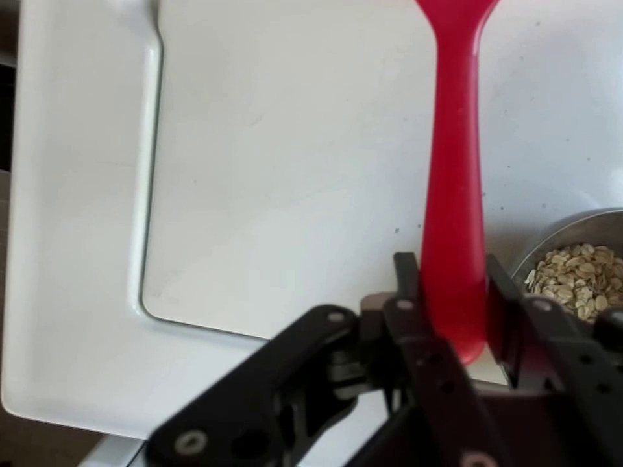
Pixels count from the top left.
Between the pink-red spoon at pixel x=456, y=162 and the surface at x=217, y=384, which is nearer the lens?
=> the surface at x=217, y=384
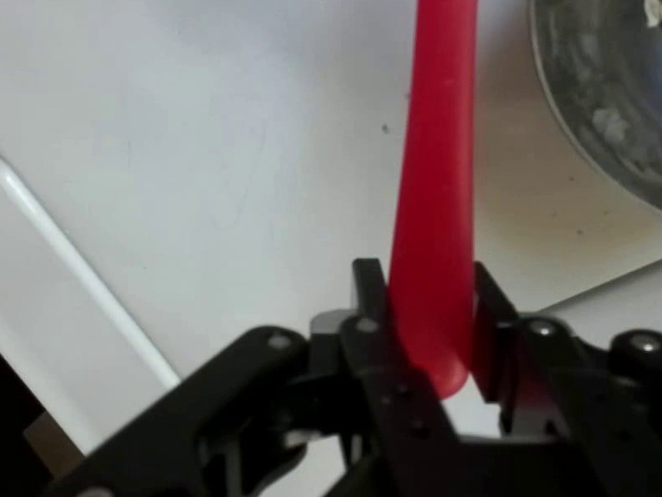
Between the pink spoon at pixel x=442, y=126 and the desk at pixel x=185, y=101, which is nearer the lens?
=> the pink spoon
